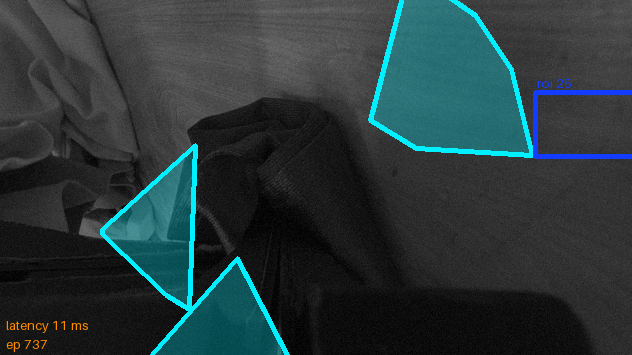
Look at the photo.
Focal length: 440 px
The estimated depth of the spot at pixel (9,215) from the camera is 27.9 centimetres.
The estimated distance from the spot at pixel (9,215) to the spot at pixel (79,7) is 19.0 centimetres.
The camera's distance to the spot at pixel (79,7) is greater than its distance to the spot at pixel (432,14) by 27.8 centimetres.
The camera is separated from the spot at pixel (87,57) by 35.5 centimetres.
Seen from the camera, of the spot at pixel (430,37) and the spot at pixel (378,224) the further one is the spot at pixel (378,224).
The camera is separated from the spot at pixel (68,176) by 32.2 centimetres.
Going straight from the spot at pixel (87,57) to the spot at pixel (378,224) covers 33.4 centimetres.
